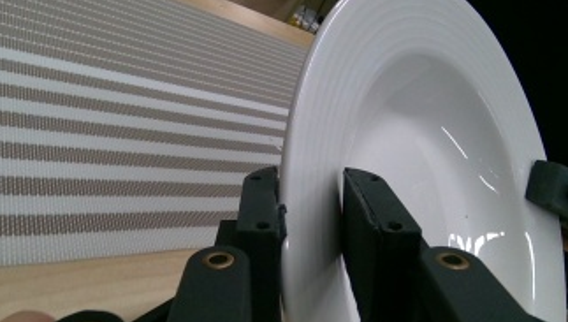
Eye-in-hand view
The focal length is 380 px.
Query: Compute the depth of point <143, 291> in camera coordinates.
Result: 7.2 in.
Query: Please report the distance between the lens and point <296, 36>.
Result: 22.7 in.
Query: Do you think point <278, 280> or point <46, 69> is closer to the camera?
Result: Point <278, 280>.
Query: Find the distance between point <120, 250> and the camera.
Result: 7.5 in.
